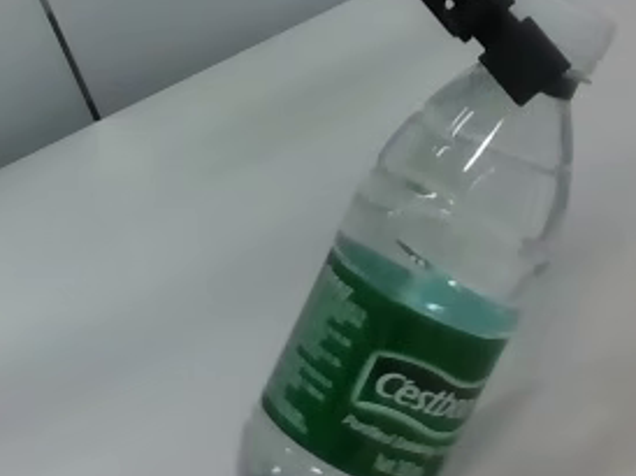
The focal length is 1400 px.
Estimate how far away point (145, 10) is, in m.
0.905
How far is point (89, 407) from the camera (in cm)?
58.5
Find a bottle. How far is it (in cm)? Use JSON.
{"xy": [439, 258], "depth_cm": 41.0}
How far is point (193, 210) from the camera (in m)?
0.721
